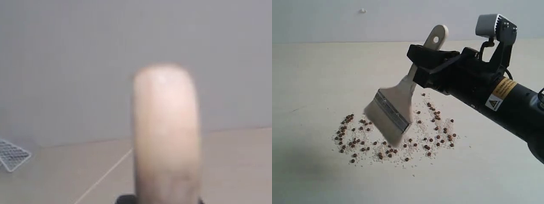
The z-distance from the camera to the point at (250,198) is 560 millimetres.
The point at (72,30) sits 924 millimetres from the camera.
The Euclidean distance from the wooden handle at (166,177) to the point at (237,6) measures 573 millimetres.
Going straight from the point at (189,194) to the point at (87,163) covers 986 millimetres.
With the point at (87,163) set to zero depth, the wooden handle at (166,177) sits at -971 millimetres.
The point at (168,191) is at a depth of 73 millimetres.
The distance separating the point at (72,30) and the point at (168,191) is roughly 879 millimetres.
